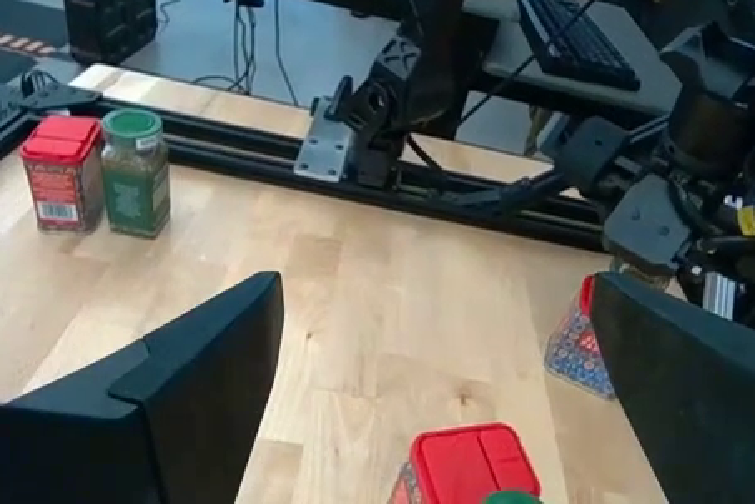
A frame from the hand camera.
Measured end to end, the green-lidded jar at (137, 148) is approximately 4.3 inches.
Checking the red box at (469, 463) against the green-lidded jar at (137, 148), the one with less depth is the red box.
